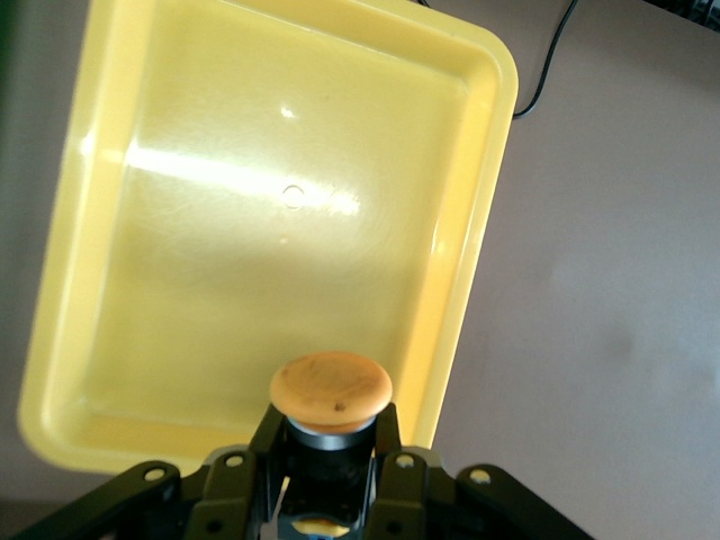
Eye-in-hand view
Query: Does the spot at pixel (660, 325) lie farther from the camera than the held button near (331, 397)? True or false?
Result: True.
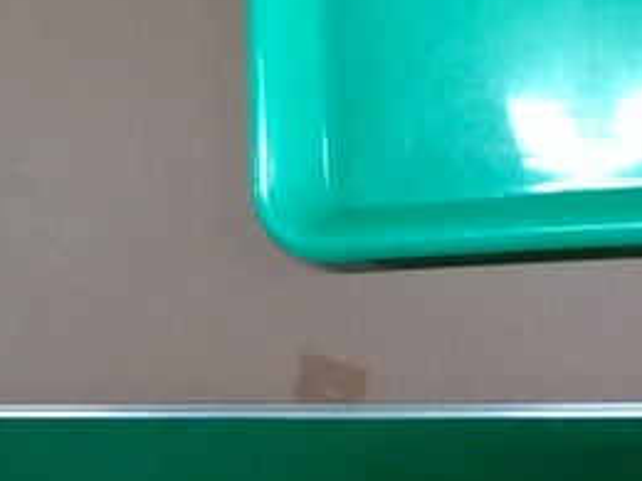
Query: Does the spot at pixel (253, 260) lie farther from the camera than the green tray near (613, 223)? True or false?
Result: True.
